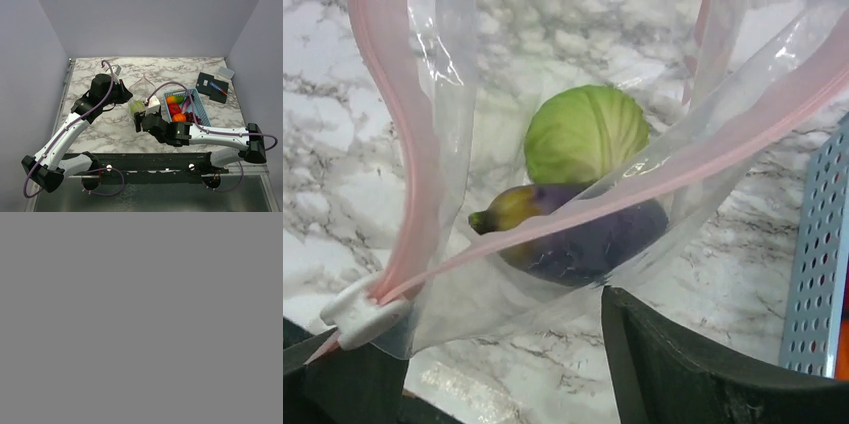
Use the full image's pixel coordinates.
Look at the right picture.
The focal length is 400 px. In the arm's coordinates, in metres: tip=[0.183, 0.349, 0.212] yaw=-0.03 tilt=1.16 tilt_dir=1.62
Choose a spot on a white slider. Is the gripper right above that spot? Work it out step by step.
White slider: pixel (364, 314)
Going straight down, the gripper lands at: (562, 335)
Error right in the picture ≈ -0.025 m
Error up in the picture ≈ -0.011 m (as if seen from straight overhead; perspective puts the point's pixel above the landing spot)
Picture right, in the arm's axes = (cos(yaw), sin(yaw)) = (cos(-0.03), sin(-0.03)) = (1.000, -0.030)
Picture up, in the arm's axes = (-sin(yaw), cos(yaw)) = (0.030, 1.000)
Move = error right · picture right + error up · picture up = -0.025 · (1.000, -0.030) + (-0.011) · (0.030, 1.000) = (-0.025, -0.010) m
Goal = tip + move = (0.183, 0.349) + (-0.025, -0.010) = (0.158, 0.339) m
Distance to move = √((-0.025)² + (-0.010)²) = 0.027 m
Lined up (within 0.02 m)? 0.027 ≥ 0.02, so no
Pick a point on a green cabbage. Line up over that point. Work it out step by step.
Green cabbage: pixel (587, 133)
Going straight down, the gripper lands at: (562, 335)
Error right in the picture ≈ 0.031 m
Error up in the picture ≈ 0.133 m
Picture right, in the arm's axes = (cos(yaw), sin(yaw)) = (cos(-0.03), sin(-0.03)) = (1.000, -0.030)
Picture up, in the arm's axes = (-sin(yaw), cos(yaw)) = (0.030, 1.000)
Move = error right · picture right + error up · picture up = 0.031 · (1.000, -0.030) + 0.133 · (0.030, 1.000) = (0.035, 0.132) m
Goal = tip + move = (0.183, 0.349) + (0.035, 0.132) = (0.218, 0.481) m
Distance to move = √(0.035² + 0.132²) = 0.137 m
Lined up already (within 0.02 m)? 0.137 ≥ 0.02, so no
